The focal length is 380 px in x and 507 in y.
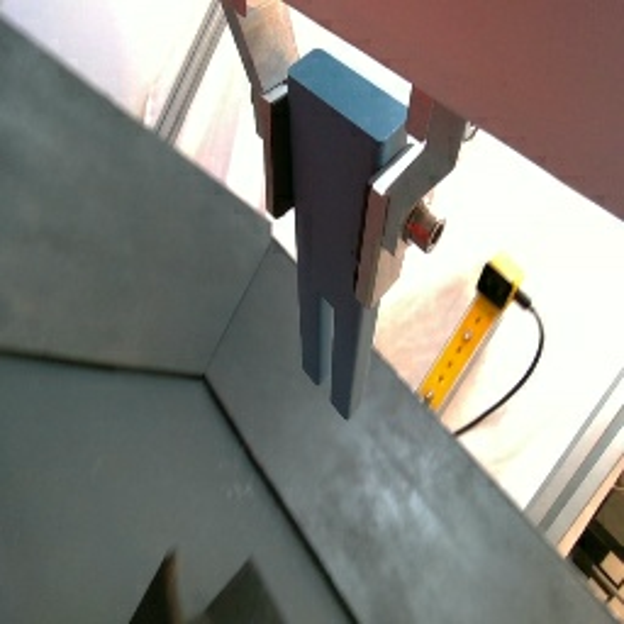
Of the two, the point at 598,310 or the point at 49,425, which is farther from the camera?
the point at 598,310

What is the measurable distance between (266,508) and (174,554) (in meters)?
0.225

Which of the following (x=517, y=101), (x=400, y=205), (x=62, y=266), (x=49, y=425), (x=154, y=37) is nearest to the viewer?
(x=517, y=101)

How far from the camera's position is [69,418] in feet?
1.008

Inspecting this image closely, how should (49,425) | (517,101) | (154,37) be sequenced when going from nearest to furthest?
(517,101) < (49,425) < (154,37)

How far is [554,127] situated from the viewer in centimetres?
6.1

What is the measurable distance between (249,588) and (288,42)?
0.847 feet

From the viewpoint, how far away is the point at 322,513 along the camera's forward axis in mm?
404

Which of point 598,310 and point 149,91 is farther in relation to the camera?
point 149,91

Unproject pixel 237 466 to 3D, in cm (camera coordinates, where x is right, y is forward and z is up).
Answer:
(-7.3, 41.7, -12.5)

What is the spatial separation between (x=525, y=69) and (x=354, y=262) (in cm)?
8.9

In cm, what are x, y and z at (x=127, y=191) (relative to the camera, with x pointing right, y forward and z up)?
(-18.8, 40.4, 9.8)

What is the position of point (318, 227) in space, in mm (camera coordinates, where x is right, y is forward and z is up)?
(5, 151, 26)

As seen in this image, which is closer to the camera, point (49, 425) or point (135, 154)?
point (49, 425)

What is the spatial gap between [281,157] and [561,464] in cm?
48.7

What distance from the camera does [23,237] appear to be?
31.5 cm

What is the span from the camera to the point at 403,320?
0.602 m

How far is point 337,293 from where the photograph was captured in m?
0.166

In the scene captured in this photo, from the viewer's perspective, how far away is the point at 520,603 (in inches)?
14.69

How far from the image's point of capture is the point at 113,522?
269mm

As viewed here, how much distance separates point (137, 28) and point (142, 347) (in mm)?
719

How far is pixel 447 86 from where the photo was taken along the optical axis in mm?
72

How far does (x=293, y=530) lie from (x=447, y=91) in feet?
1.286
